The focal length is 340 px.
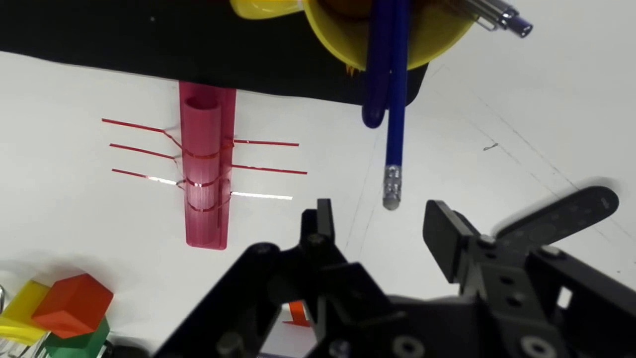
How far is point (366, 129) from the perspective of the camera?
0.293m

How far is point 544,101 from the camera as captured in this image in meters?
0.278

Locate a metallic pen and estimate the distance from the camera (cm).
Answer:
(499, 15), 13.4 cm

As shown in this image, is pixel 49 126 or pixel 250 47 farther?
pixel 49 126

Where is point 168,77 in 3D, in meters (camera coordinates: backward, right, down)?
(-0.260, -0.111, -0.077)

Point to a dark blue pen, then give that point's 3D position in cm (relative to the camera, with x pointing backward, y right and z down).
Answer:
[375, 94], at (-14.3, 2.7, -3.6)

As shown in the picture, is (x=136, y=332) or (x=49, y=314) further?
(x=136, y=332)

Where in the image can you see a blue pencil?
[395, 124]

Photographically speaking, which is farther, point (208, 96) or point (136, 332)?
point (136, 332)

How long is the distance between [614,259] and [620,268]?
24 millimetres

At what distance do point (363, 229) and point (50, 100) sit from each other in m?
0.306

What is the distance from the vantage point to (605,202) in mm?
334

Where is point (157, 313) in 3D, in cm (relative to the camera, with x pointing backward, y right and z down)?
(-46.5, -21.3, 18.5)

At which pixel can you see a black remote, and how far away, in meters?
(561, 214), 0.344 meters

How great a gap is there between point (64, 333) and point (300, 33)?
429 mm

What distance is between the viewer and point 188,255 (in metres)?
0.391

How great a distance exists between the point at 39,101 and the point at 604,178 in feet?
1.667

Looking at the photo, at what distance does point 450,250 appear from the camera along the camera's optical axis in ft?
0.440

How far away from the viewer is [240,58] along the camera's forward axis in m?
0.251

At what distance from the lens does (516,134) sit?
298 mm

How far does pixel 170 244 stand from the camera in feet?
1.248
